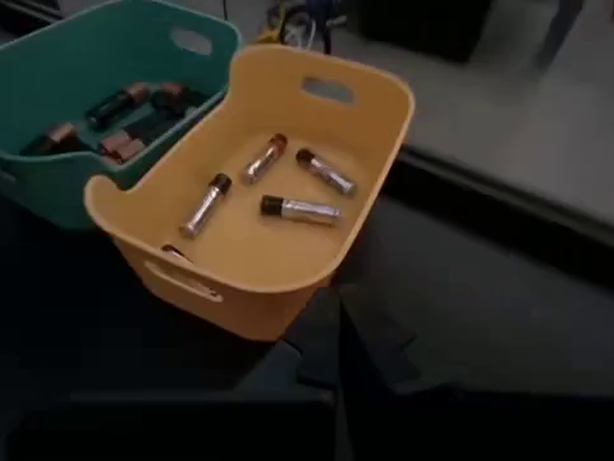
**What's the 3D distance the surface at column 141, row 80 to the yellow bin at column 260, row 301?**
23.7cm

**Quick one: depth of the yellow bin at column 260, row 301?**
14.7cm

**So how far away from us is the surface at column 63, row 119 in this picture?**
27.3cm

**Tell which is farther away: the surface at column 97, row 50 or the surface at column 282, row 316.**
the surface at column 97, row 50

**Which one is farther, camera-wise: the surface at column 403, row 164 or the surface at column 491, row 156?**
the surface at column 491, row 156

**Figure out whether the surface at column 141, row 80 or the surface at column 528, row 112 is nearer the camera.**
the surface at column 141, row 80

**What is the direct line distance between the surface at column 528, row 112 and the surface at column 403, row 164?**
192.3cm

